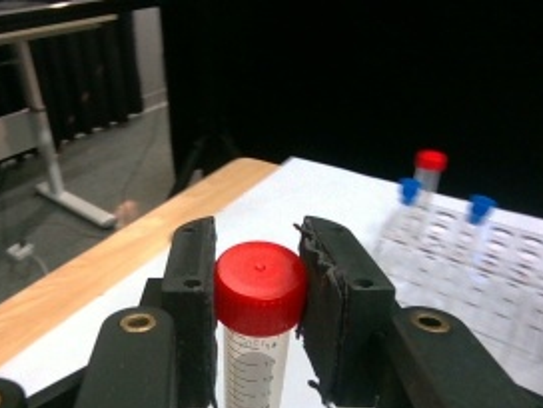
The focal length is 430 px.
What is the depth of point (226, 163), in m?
1.699
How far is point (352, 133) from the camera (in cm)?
117.8
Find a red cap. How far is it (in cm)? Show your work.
Location: (260, 273)
Endpoints: (261, 243), (261, 335)
Size in the image = 335 − 243 = 92 px
Actual size ≈ 2.0 cm
Depth = focal length × actual size / size in the image = 430 × 2.0 / 92 = 9.3 cm
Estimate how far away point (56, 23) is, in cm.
108.3
